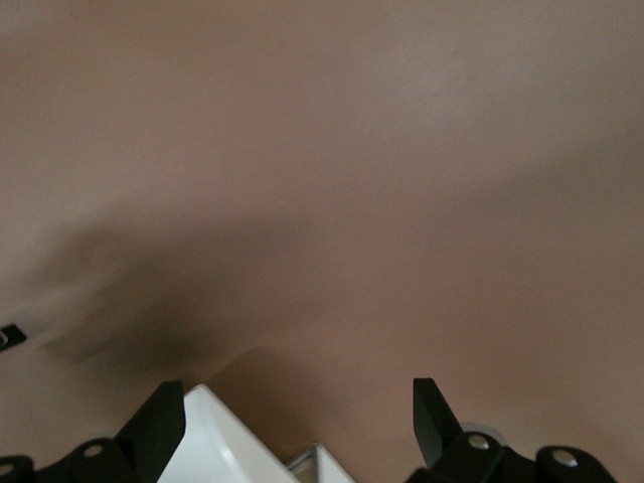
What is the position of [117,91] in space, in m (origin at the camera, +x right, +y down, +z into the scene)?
(-0.220, -0.161, 0.409)

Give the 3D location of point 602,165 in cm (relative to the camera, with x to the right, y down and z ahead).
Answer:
(31.8, -8.9, 44.2)

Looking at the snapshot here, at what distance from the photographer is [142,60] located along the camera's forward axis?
40.5cm

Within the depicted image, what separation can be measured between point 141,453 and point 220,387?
15.27 inches

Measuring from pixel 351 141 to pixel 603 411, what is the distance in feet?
1.57

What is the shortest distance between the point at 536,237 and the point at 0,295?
62.8 cm

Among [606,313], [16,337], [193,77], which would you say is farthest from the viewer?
[606,313]

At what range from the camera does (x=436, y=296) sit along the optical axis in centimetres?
46.6

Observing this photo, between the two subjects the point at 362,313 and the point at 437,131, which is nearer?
the point at 437,131

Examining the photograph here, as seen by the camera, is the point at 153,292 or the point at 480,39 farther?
the point at 153,292

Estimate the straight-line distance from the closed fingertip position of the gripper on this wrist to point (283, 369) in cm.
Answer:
33.1

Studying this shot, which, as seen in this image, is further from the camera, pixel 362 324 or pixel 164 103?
pixel 362 324

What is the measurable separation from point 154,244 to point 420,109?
0.33 m

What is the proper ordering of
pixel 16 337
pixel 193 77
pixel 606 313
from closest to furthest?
1. pixel 193 77
2. pixel 16 337
3. pixel 606 313

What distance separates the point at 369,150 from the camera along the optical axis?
0.43 m

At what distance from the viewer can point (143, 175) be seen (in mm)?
427

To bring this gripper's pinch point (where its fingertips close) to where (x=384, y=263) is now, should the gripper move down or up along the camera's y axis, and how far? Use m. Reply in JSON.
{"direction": "up", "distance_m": 0.036}

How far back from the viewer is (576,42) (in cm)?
41.5

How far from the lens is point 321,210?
442mm

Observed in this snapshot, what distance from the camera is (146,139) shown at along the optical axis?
0.42 m

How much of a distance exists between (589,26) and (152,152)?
0.49 m

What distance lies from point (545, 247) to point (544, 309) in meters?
0.08

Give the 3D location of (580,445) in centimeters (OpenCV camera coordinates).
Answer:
(34.1, 27.0, 51.4)

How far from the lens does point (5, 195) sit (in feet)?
1.39

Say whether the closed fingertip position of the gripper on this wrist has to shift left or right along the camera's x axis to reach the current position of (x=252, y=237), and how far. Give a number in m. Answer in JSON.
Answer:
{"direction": "left", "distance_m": 0.072}

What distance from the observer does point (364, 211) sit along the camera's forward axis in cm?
44.4

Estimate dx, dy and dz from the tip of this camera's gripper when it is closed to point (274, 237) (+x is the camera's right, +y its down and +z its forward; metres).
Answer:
(-0.047, -0.066, 0.282)
